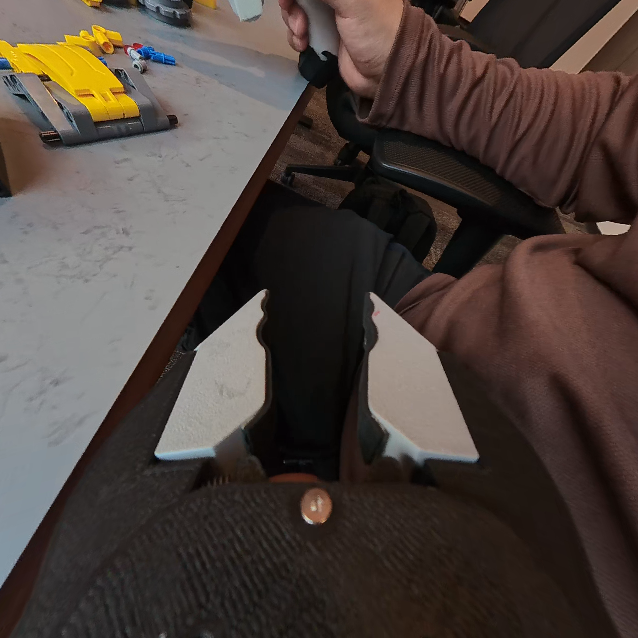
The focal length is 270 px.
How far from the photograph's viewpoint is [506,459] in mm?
61

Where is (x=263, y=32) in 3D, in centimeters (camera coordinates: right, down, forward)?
(-6.0, -31.0, 28.9)

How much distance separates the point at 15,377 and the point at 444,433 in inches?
5.10

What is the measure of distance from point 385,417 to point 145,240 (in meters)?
0.128

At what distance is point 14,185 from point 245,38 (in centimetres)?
27.5

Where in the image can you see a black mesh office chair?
[449,179]

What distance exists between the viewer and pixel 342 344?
235 millimetres

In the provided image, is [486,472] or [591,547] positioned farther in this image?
[591,547]

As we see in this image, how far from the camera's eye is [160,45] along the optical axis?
0.208 meters

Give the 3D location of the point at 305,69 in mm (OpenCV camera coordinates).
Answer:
(-12, -237, 255)

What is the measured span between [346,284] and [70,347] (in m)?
0.202

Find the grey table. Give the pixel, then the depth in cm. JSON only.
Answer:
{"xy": [103, 276], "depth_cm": 11.0}

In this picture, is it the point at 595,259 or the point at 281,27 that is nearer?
the point at 595,259

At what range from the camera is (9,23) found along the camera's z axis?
0.537 feet

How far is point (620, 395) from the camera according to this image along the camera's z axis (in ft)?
0.360

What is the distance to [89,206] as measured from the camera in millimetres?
123

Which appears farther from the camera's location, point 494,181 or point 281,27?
point 281,27

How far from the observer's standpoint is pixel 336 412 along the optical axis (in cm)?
20.8

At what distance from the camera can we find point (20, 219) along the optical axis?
4.32 inches
